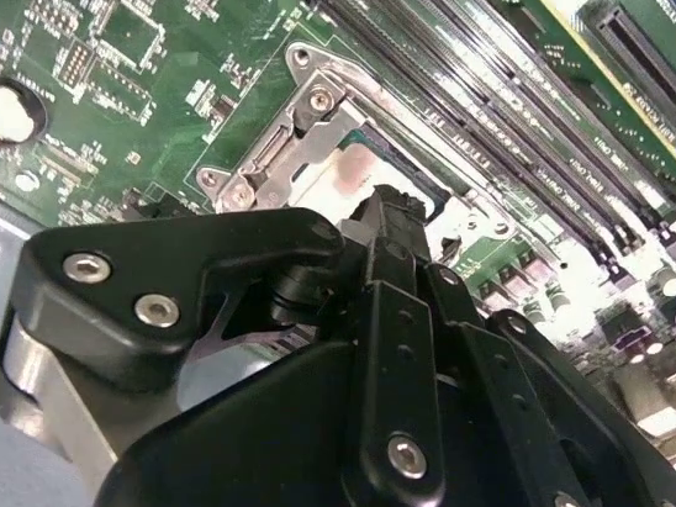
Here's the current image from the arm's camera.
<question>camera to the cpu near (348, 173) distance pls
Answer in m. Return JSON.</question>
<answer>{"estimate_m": 0.166}</answer>
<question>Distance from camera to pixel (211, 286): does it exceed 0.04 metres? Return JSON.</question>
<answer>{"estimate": true}</answer>
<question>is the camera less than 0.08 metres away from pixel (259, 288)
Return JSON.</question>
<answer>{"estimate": false}</answer>
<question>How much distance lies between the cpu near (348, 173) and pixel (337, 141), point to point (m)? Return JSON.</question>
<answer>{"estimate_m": 0.012}</answer>
